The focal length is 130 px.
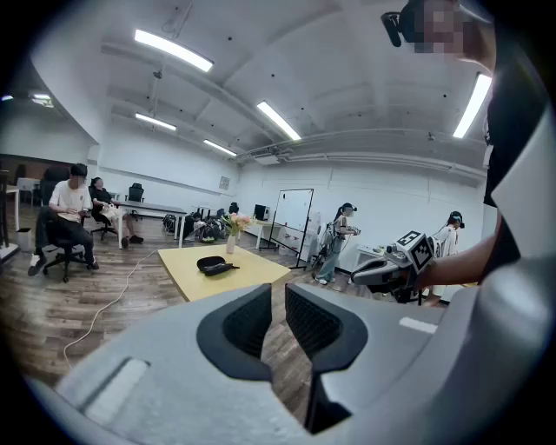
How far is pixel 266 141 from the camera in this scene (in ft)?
14.258

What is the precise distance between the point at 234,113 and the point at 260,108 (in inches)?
66.73

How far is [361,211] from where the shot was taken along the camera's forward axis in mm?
2976

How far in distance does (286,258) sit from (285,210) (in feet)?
4.285

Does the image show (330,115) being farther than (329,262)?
Yes

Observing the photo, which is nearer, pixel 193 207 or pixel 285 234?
pixel 285 234

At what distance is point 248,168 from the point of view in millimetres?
6146

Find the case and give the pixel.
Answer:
[213,264]

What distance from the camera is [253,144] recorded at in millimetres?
4725

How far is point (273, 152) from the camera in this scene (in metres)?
4.203

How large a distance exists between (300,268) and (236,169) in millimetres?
5673

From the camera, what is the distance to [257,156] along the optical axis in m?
4.541

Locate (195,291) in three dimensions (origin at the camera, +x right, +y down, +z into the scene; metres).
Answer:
(-0.324, 0.280, 0.425)

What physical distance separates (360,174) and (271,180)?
126.09 inches

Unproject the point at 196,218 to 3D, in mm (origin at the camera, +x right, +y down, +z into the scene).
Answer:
(-2288, -44, 3355)

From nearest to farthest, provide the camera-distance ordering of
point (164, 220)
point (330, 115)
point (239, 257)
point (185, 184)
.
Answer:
1. point (239, 257)
2. point (330, 115)
3. point (164, 220)
4. point (185, 184)

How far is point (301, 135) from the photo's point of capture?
3744 mm

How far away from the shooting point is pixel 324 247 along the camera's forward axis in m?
3.113
